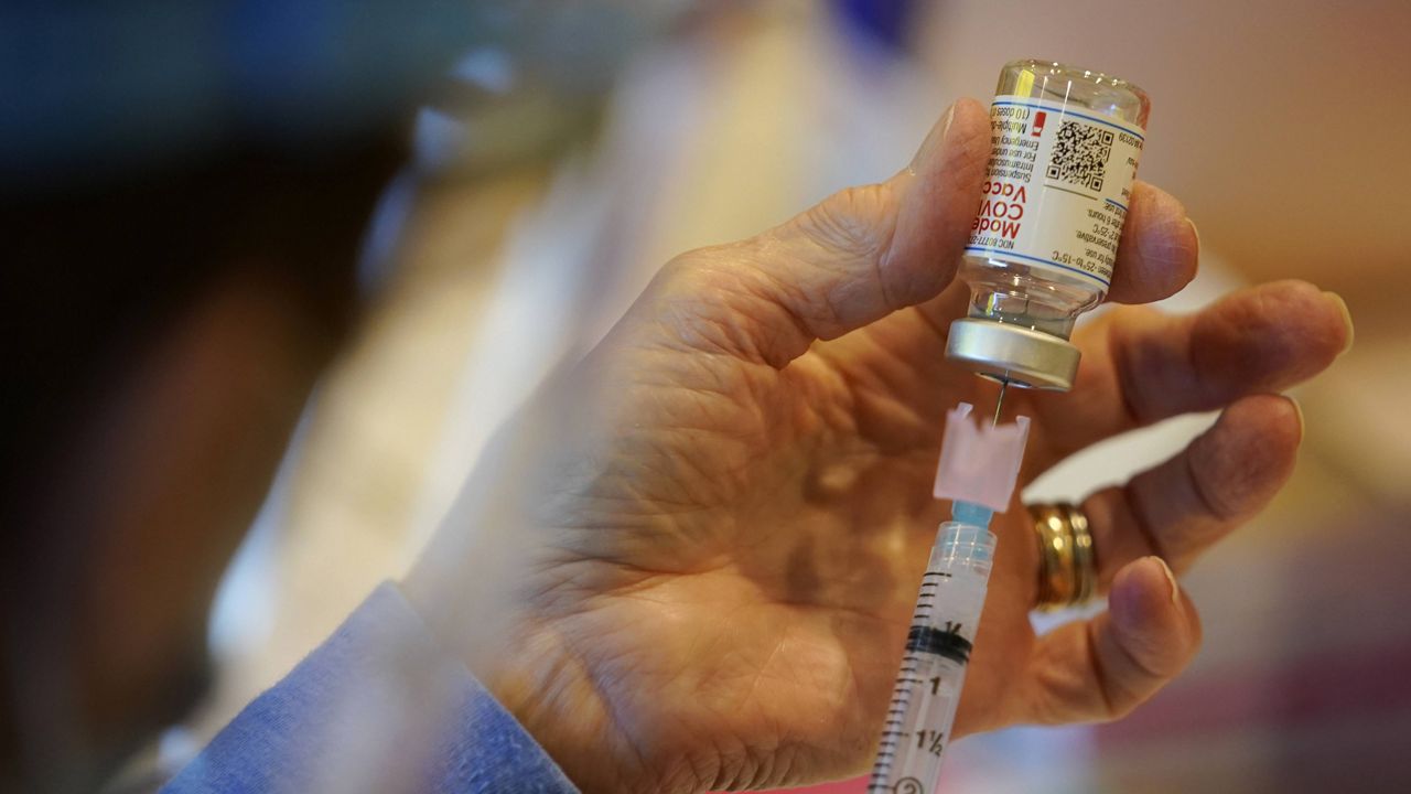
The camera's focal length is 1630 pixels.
**Question:** Let me know the depth of the vaccine vial at (1047, 217).
**Answer:** The depth at the vaccine vial at (1047, 217) is 23.1 cm.

**Question:** Looking at this photo, is the gold ring or the metal vial cap farther from where the picture was taken?
**Answer:** Of the two, the gold ring and the metal vial cap, the farther is the gold ring.

**Question:** How long would a straight line from the metal vial cap at (1013, 353) to the gold ring at (1064, 556) be?
**Answer:** The metal vial cap at (1013, 353) and the gold ring at (1064, 556) sit about 7.6 cm from each other.

**Question:** Determine the distance from the vaccine vial at (1047, 217) to the point at (568, 89).
**Answer:** Measured in 3D, the distance from the vaccine vial at (1047, 217) to the point at (568, 89) is 15.1 cm.

